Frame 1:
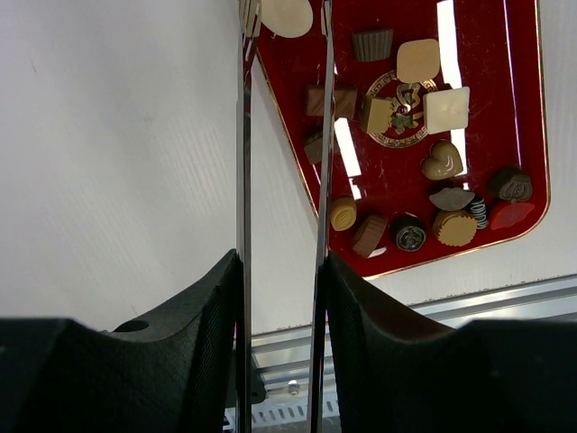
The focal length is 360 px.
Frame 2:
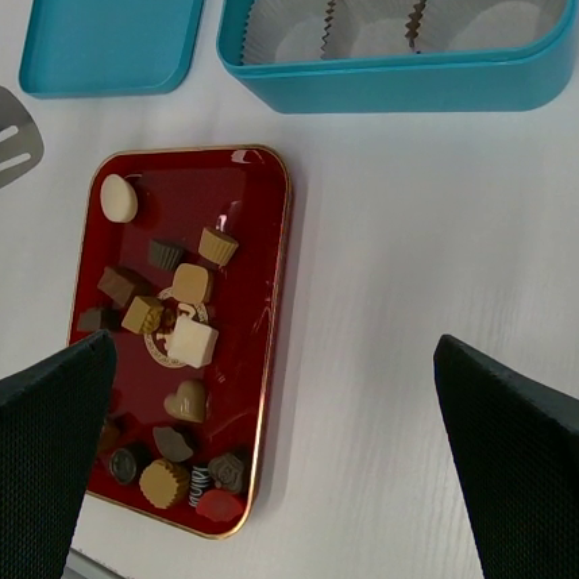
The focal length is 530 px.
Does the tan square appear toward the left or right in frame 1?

right

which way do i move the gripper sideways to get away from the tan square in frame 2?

right

